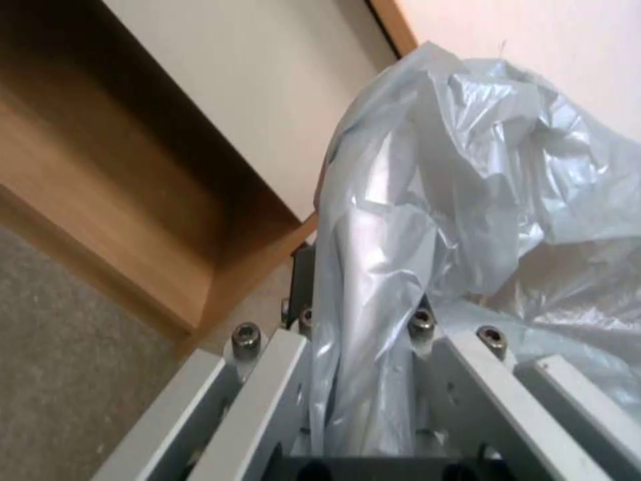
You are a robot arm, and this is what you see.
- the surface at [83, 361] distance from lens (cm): 37.3
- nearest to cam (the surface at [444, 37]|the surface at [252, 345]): surface at [252, 345]
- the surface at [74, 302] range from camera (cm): 38.8
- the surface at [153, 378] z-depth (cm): 42.3
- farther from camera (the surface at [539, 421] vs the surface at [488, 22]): surface at [488, 22]
